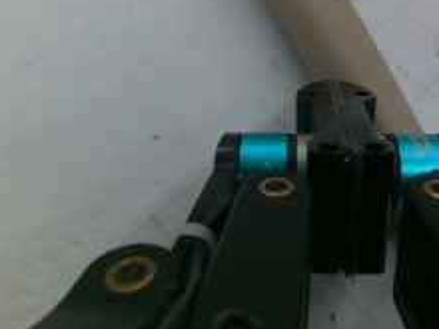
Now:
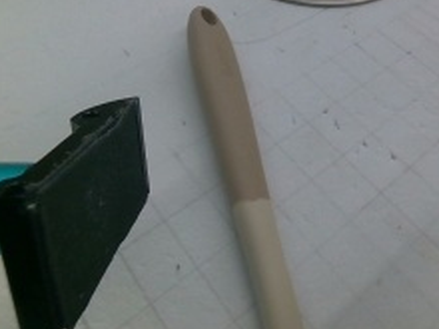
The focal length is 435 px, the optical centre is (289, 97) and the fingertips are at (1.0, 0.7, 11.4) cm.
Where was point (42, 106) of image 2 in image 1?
[32, 48]
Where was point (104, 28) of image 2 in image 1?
out of view
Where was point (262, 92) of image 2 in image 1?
[380, 11]
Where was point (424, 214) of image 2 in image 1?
out of view
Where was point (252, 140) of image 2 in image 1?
[390, 81]
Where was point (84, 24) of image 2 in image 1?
out of view
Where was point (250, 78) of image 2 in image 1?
out of view
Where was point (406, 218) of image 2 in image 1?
out of view
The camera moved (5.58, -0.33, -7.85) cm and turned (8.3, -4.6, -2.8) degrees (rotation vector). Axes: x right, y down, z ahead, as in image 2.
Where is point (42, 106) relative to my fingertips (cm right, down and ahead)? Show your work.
In image 1: (32, 48)
Lens distortion: small
Corrected for the turn = (32, 48) rotated by (-8.3, 4.6, 2.8) degrees = (80, 101)
Shift in x = 80 - 42 = 38 px
Pixels from centre = 80 - 289 = -209 px
Depth = (focal length * move right - pixels from centre * move ahead) / shift = (435 * 5.58 - (-209) * (-7.85)) / 38 = (2427.3 - 1640.65) / 38 = 786.65 / 38 = 20.7 cm
Right of the camera = (x - centre x) * depth / focal length = (42 - 289) * 20.7 / 435 = -11.8 cm
Down from the camera = (y - centre y) * depth / focal length = (106 - 97) * 20.7 / 435 = 0.4 cm
From the fingertips = (right, down, depth) - fingertips = (-11.8, 0.4, 20.7) - (1.0, 0.7, 11.4) = (-12.8, -0.3, 9.3) cm
Between the fingers? no
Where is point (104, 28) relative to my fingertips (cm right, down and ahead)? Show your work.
In image 1: out of view, so can't triangulate
Depth: about 24.1 cm
Right of the camera = (x - centre x) * depth / focal length = (104 - 289) * 24.1 / 435 = -10.2 cm
Down from the camera = (y - centre y) * depth / focal length = (28 - 97) * 24.1 / 435 = -3.8 cm
From the fingertips = (right, down, depth) - fingertips = (-10.2, -3.8, 24.1) - (1.0, 0.7, 11.4) = (-11.2, -4.5, 12.7) cm
Between the fingers? no
